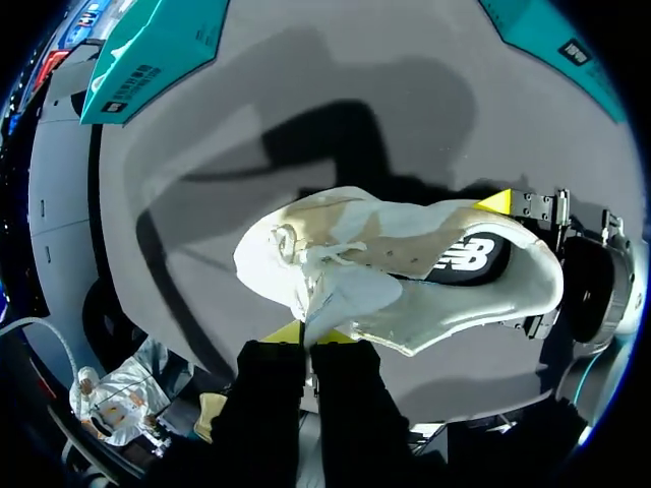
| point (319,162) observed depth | 0.21 metres |
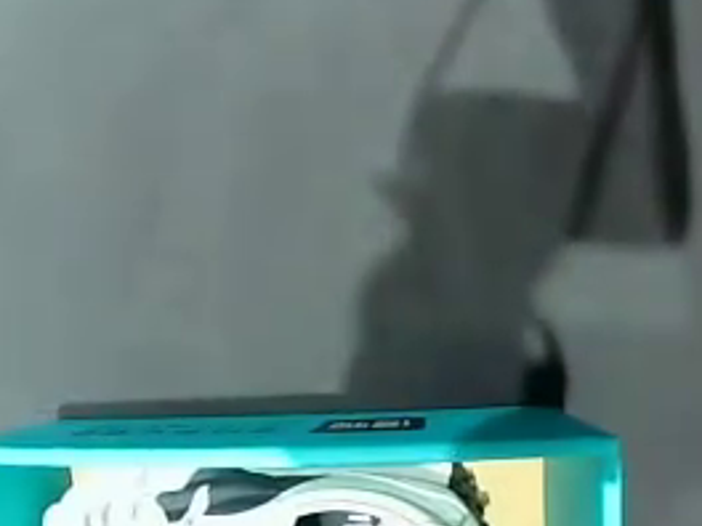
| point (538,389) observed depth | 0.34 metres |
